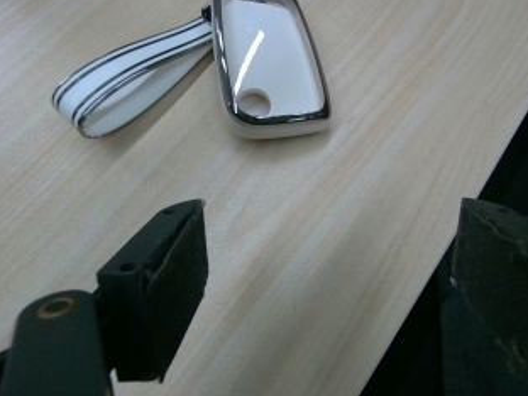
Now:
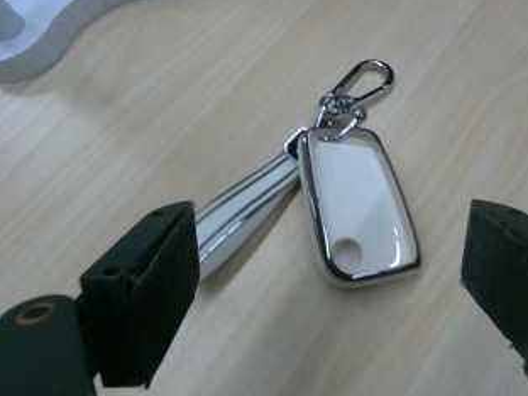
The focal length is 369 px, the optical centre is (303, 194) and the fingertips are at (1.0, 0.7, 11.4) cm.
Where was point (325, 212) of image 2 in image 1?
[233, 64]
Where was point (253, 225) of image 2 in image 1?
[162, 84]
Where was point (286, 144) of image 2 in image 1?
[202, 9]
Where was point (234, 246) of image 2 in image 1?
[143, 106]
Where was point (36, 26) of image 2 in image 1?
out of view
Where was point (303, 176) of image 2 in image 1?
[214, 32]
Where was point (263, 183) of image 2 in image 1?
[174, 40]
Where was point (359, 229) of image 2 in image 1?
[268, 82]
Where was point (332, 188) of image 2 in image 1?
[243, 42]
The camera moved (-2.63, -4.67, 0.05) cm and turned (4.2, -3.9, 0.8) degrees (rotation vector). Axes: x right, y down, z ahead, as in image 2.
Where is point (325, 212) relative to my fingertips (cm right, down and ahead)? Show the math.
Same point in image 1: (233, 64)
Lens distortion: small
Corrected for the turn = (233, 64) rotated by (-4.2, 3.9, -0.8) degrees = (258, 96)
Disparity in y = 96 − 212 = -116 px
Pixels from centre = 96 − 194 = -98 px
Depth = (focal length × move down − pixels from centre × move ahead) ÷ disparity = (369 × (-4.67) − (-98) × 0.05) ÷ (-116) = (-1723.23 − (-4.9)) ÷ (-116) = -1718.33 ÷ (-116) = 14.8 cm
Right of the camera = (x − centre x) × depth ÷ focal length = (325 − 303) × 14.8 ÷ 369 = 0.9 cm
Down from the camera = (y − centre y) × depth ÷ focal length = (212 − 194) × 14.8 ÷ 369 = 0.7 cm
Offset = (right, down, depth) − fingertips = (0.9, 0.7, 14.8) − (1.0, 0.7, 11.4) = (-0.1, 0.0, 3.4) cm
Between the fingers? no
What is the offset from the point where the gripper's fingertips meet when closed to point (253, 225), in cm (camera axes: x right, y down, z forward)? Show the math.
Same point in image 1: (162, 84)
Lens distortion: small
Corrected for the turn = (162, 84) rotated by (-4.2, 3.9, -0.8) degrees = (191, 117)
Disparity in y = 117 − 225 = -108 px
Pixels from centre = 117 − 194 = -77 px
Depth = (focal length × move down − pixels from centre × move ahead) ÷ disparity = (369 × (-4.67) − (-77) × 0.05) ÷ (-108) = (-1723.23 − (-3.85)) ÷ (-108) = -1719.38 ÷ (-108) = 15.9 cm
Right of the camera = (x − centre x) × depth ÷ focal length = (253 − 303) × 15.9 ÷ 369 = -2.2 cm
Down from the camera = (y − centre y) × depth ÷ focal length = (225 − 194) × 15.9 ÷ 369 = 1.3 cm
Offset = (right, down, depth) − fingertips = (-2.2, 1.3, 15.9) − (1.0, 0.7, 11.4) = (-3.2, 0.6, 4.5) cm
Between the fingers? no
